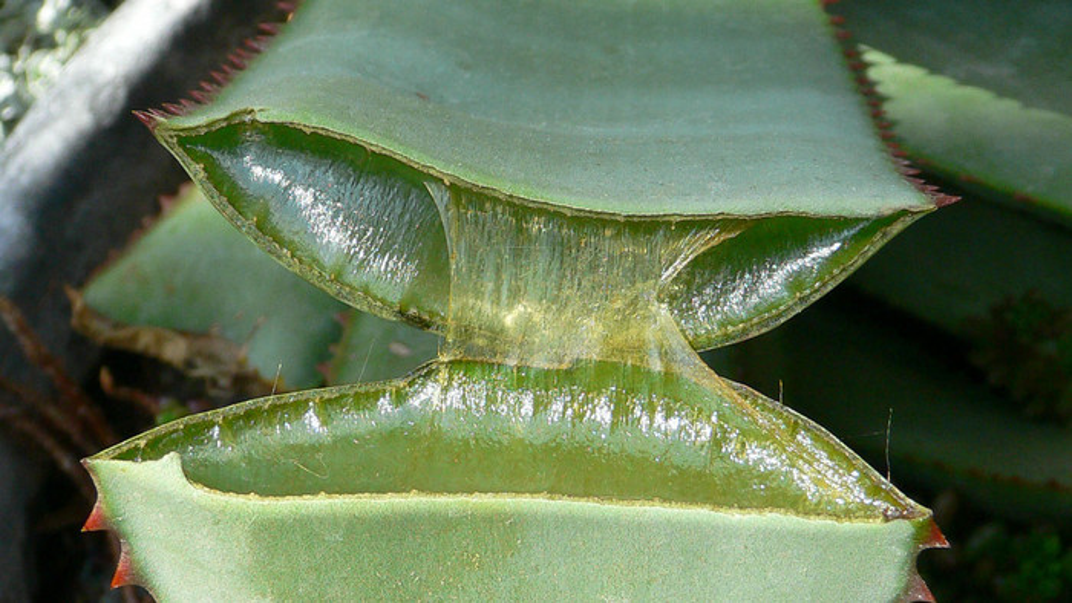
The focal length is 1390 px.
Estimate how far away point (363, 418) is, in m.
0.170
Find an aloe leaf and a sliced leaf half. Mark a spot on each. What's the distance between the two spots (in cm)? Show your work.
Aloe leaf: pixel (524, 426), depth ≈ 17.1 cm
Sliced leaf half: pixel (504, 498), depth ≈ 16.1 cm
Offset in the image plane ≈ 0.8 cm
Depth offset = 17.1 - 16.1 = 1.0 cm
Total distance = sqrt(offset in the image plane^2 + depth offset^2) = sqrt(0.8^2 + 1.0^2) = 1.3 cm
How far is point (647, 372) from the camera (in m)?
0.170
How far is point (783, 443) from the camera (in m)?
0.165
